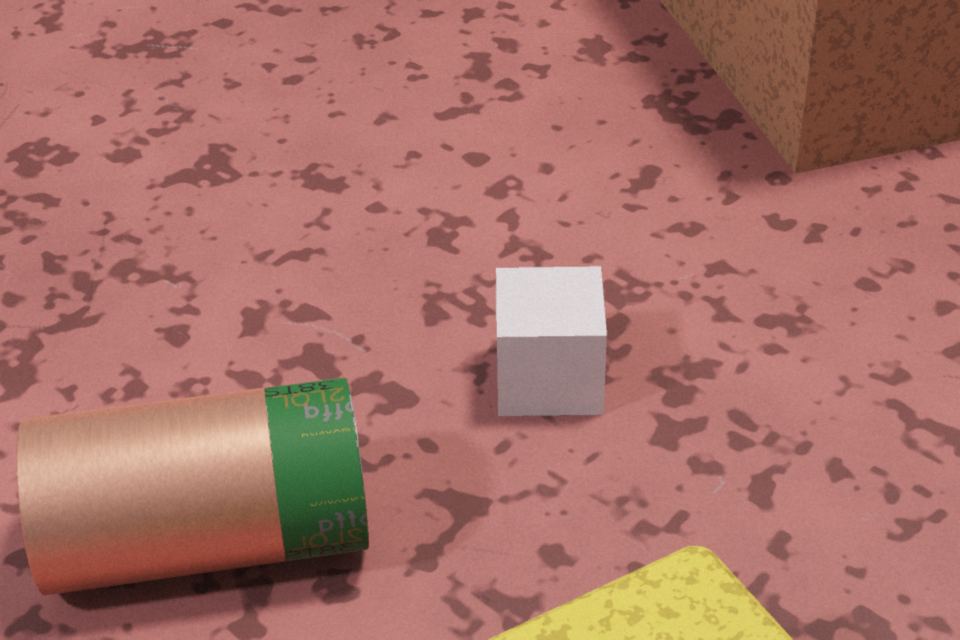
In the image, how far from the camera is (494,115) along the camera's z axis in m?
0.437

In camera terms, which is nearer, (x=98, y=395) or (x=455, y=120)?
(x=98, y=395)

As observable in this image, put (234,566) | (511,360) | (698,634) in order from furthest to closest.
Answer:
(511,360) > (234,566) > (698,634)

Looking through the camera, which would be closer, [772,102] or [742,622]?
[742,622]

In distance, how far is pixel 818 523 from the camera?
0.326 meters

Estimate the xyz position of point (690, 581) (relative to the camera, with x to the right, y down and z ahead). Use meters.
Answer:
(0.034, 0.042, 0.271)

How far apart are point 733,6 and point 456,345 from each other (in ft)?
0.419

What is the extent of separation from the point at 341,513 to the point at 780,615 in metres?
0.083

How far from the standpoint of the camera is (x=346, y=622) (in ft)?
1.017

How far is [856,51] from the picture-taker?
0.396 metres

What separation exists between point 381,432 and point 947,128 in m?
0.172

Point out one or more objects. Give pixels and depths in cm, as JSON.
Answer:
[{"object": "cube", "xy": [550, 341], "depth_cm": 33.7}]

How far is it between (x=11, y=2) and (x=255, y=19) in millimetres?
73

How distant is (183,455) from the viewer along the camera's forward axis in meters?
0.300

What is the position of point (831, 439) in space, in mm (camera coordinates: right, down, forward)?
(72, 25, 344)

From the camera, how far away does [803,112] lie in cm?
40.3

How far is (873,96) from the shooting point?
40.7 centimetres

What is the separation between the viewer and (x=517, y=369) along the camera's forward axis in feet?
1.123
